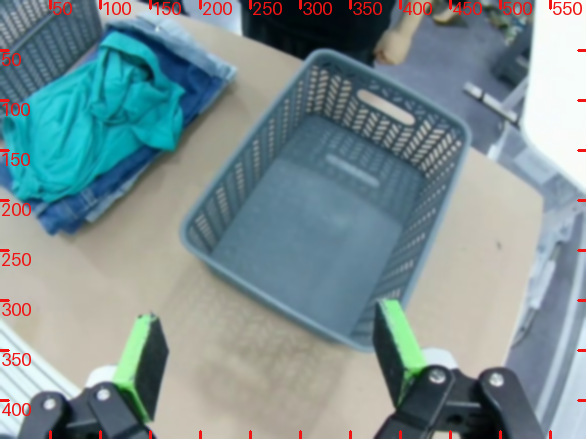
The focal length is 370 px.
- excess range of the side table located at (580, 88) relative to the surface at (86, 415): 25 inches
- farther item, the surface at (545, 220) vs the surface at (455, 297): The surface at (545, 220)
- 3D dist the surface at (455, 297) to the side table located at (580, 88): 28 inches
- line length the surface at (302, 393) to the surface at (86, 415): 15 inches
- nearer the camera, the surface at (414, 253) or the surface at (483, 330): The surface at (414, 253)
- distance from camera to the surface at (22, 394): 19 inches
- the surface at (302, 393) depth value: 16 inches
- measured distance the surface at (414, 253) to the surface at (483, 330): 8 inches
